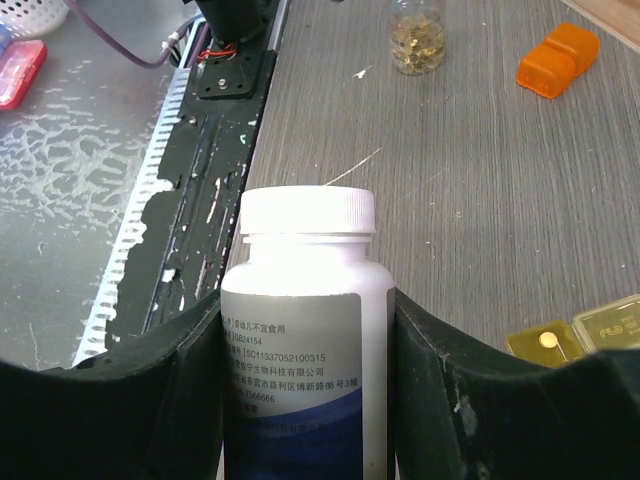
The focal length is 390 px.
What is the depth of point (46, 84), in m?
0.539
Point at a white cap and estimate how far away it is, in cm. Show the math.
Position in the image: (314, 209)
Edges: (240, 210), (373, 209)
Span in pixels = √((373 - 240)² + (210 - 209)²) = 133 px
Physical span ≈ 3.6 cm
Depth = focal length × physical span / span in pixels = 390 × 3.6 / 133 = 10.6 cm
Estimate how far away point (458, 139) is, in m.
0.340
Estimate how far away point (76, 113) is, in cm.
49.6
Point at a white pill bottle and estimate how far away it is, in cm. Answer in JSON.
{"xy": [307, 307], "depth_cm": 9.1}
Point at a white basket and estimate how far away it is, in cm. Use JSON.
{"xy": [30, 19], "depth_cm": 55.6}
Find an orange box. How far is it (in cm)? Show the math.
Position in the image: (547, 70)
Edges: (522, 59), (570, 83)
Span in pixels = √((570 - 522)² + (83 - 59)²) = 54 px
Physical span ≈ 4.4 cm
Depth = focal length × physical span / span in pixels = 390 × 4.4 / 54 = 31.8 cm
